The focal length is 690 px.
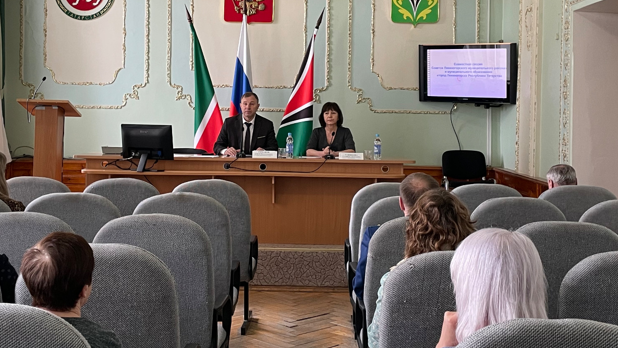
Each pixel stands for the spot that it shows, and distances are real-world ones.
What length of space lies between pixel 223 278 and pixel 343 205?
245cm

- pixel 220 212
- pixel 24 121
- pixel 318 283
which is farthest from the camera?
pixel 24 121

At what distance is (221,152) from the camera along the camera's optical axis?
616 cm

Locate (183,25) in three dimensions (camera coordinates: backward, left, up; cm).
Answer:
(-803, 147, 174)

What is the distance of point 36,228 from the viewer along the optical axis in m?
2.37

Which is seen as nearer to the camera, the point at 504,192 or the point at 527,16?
the point at 504,192

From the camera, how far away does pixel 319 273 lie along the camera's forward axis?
5397mm

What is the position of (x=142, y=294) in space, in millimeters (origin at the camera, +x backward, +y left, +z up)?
(-1855, 451, -324)

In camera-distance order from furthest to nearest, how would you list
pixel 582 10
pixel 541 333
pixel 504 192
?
pixel 582 10, pixel 504 192, pixel 541 333

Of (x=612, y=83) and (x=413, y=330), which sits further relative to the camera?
(x=612, y=83)

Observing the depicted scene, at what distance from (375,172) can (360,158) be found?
22 cm

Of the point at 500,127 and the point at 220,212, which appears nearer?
the point at 220,212

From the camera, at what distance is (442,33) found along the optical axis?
8137 mm

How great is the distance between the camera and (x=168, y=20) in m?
8.01

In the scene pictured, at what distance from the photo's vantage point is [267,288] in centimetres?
536

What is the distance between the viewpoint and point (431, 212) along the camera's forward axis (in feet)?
7.29

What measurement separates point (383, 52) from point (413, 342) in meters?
6.48

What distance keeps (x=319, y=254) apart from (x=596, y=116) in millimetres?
3037

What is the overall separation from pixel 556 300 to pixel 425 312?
26.8 inches

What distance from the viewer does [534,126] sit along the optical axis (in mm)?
7280

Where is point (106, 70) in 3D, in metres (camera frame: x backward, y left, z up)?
(-8.01, 2.37, 1.21)

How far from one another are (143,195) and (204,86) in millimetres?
4053

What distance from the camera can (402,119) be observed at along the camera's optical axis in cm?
819
